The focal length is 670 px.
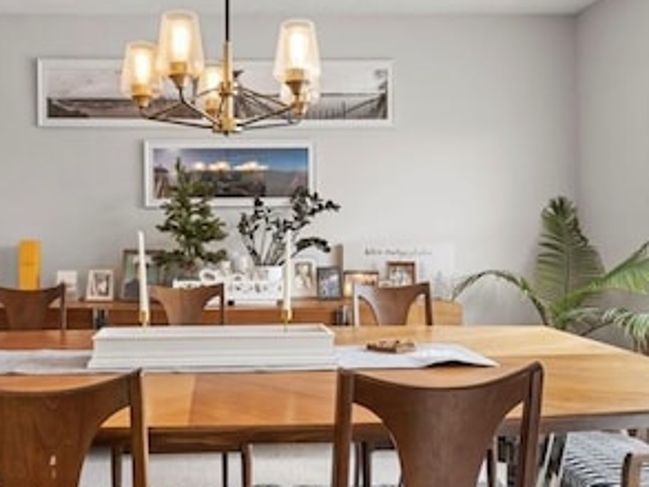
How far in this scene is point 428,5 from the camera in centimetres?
412

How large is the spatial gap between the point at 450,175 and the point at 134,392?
11.7ft

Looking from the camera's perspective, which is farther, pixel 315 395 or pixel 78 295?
pixel 78 295

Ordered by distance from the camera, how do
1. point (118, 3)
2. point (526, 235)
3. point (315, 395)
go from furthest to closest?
1. point (526, 235)
2. point (118, 3)
3. point (315, 395)

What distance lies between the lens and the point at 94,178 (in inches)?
159

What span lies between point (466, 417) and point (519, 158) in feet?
11.6

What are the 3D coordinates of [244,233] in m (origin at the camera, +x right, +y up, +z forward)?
(-0.49, 0.06, 3.99)

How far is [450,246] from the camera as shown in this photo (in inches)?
172

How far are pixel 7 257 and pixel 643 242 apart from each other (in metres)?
3.65

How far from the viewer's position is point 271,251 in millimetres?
4113

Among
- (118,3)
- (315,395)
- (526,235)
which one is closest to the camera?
(315,395)

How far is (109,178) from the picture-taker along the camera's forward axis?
4.05 metres

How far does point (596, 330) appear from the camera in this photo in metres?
4.15

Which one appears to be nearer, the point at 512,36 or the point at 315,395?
the point at 315,395

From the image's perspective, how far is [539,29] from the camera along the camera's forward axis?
443cm

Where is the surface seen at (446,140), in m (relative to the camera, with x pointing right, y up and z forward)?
(0.74, 0.65, 4.37)

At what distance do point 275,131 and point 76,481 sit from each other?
3.32 metres

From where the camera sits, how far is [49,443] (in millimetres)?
1022

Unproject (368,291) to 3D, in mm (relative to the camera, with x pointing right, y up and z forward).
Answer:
(175, -202, 2893)

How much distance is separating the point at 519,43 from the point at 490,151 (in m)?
0.70

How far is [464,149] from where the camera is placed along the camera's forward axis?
4.39 metres

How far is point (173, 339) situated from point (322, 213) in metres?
2.41
